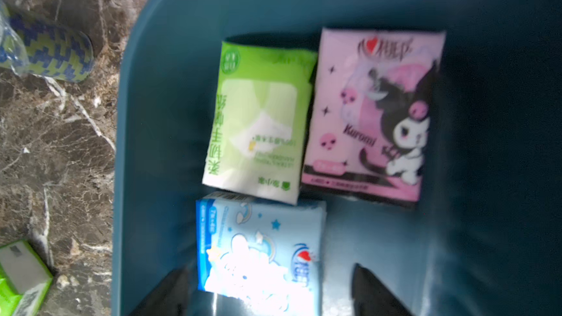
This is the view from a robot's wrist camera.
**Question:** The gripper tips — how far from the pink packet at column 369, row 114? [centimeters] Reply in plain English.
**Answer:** Measured at the fingertips, my distance to the pink packet at column 369, row 114 is 7.9 centimetres.

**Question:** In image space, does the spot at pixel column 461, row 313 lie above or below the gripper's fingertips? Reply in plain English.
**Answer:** The spot at pixel column 461, row 313 appears below the gripper's fingertips in the camera image.

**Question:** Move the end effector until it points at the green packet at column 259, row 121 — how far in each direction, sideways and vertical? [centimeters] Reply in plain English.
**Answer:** Before approaching the green packet at column 259, row 121, the arm must first move 0.5 centimetres to the left and 5.3 centimetres up.

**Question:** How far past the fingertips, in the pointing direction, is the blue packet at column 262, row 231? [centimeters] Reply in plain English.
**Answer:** For the fingertips to be even with the blue packet at column 262, row 231, the arm must advance 2.3 centimetres.

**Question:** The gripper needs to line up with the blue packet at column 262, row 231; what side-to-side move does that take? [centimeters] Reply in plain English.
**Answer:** Taken left-right from the claw, the blue packet at column 262, row 231 is located 0.3 centimetres to the left.

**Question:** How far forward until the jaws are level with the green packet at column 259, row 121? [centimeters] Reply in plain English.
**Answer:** Projected onto the approach axis, the distance from the fingertips to the green packet at column 259, row 121 comes to 3.9 centimetres.

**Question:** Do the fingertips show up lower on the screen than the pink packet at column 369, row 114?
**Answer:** Yes.

